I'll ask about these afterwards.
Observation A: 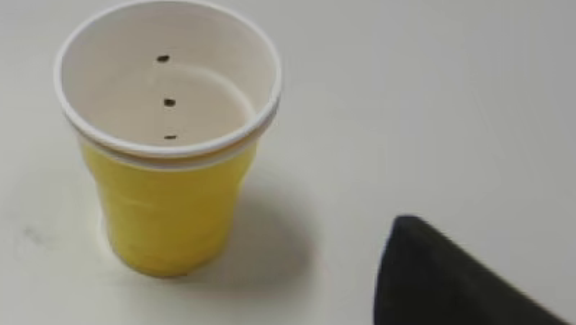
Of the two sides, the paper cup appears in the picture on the left.
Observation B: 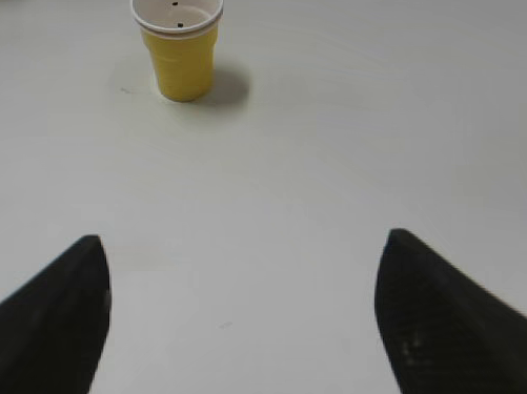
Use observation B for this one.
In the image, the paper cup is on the left.
